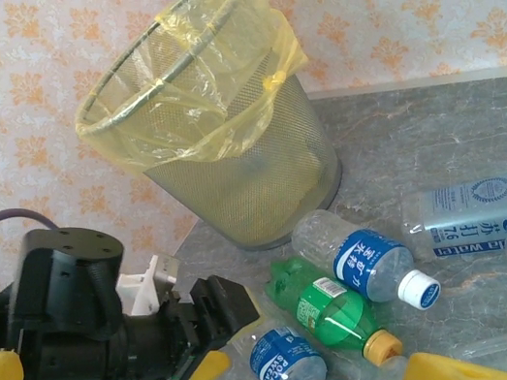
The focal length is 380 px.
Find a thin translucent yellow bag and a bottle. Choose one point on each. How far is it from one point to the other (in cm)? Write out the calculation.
Thin translucent yellow bag: pixel (164, 108), depth ≈ 35.5 cm
Bottle: pixel (368, 261), depth ≈ 35.5 cm
Gap across the image ≈ 24.0 cm
Depth gap = 35.5 − 35.5 = 0.0 cm
Straight-line distance = √(gap across the image² + depth gap²) = √(24.0² + 0.0²) = 24.0 cm
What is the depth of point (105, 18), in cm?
61.9
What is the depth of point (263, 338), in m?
0.380
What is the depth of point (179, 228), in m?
0.774
